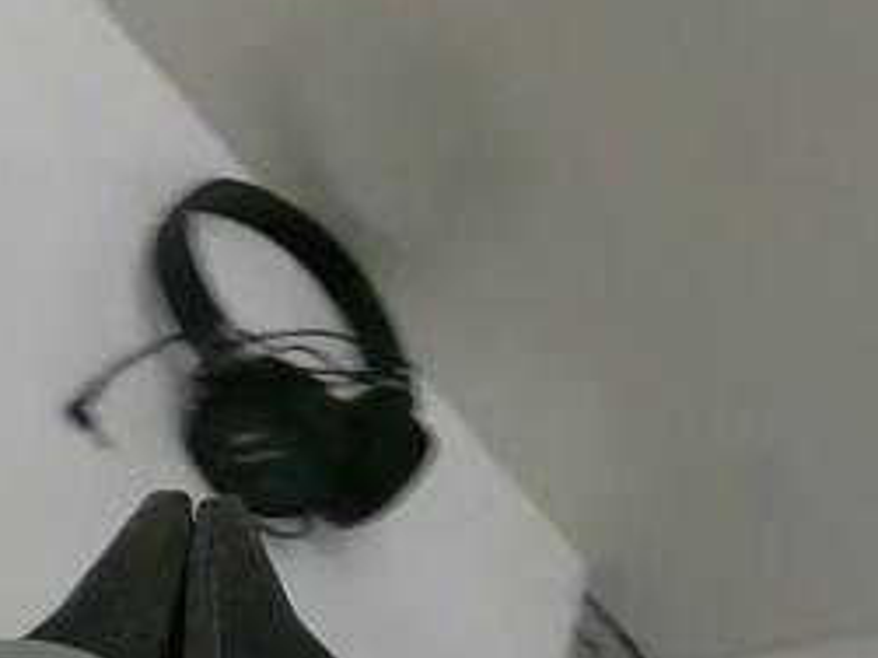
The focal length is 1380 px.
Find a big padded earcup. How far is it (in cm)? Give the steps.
Location: (264, 439)
Opposite edges: (192, 409), (340, 463)
Apparent size = sqrt((340 - 192)**2 + (463 - 409)**2) = 158 px
True size ~ 6.9 cm
Distance = focal length * true size / apparent size = 1380 * 6.9 / 158 = 60.3 cm
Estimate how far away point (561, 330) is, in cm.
70.7
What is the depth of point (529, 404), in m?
0.751
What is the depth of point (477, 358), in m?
0.744
